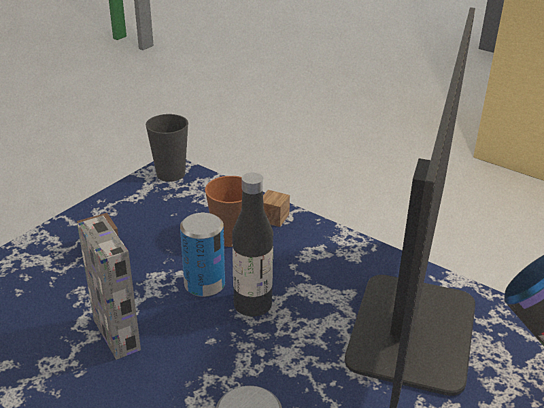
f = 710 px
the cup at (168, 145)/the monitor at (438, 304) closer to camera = the monitor
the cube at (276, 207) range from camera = 1259 millimeters
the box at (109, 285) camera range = 933 millimeters
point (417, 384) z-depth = 964 millimeters
